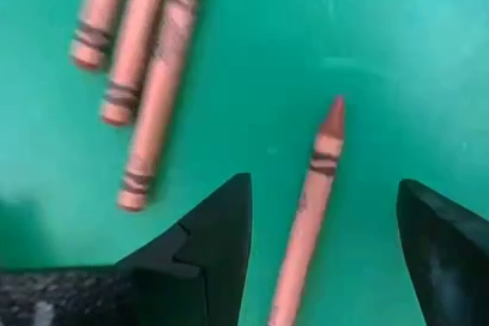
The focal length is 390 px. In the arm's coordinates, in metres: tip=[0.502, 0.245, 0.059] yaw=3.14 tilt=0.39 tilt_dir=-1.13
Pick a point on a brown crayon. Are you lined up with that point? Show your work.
Brown crayon: pixel (330, 139)
Spot straight below the gripper: (334, 184)
Offset right in the picture ≈ 0.000 m
Offset up in the picture ≈ 0.016 m
Picture right, in the arm's axes = (cos(yaw), sin(yaw)) = (cos(3.14), sin(3.14)) = (-1.000, 0.002)
Picture up, in the arm's axes = (-sin(yaw), cos(yaw)) = (-0.002, -1.000)
Move = offset right × picture right + offset up × picture up = 0.000 × (-1.000, 0.002) + 0.016 × (-0.002, -1.000) = (0.000, -0.016) m
Target = tip + move = (0.502, 0.245) + (0.000, -0.016) = (0.502, 0.229) m
Length of the move = √(0.000² + (-0.016)²) = 0.016 m
Lined up (within 0.02 m)? 0.016 < 0.02, so yes
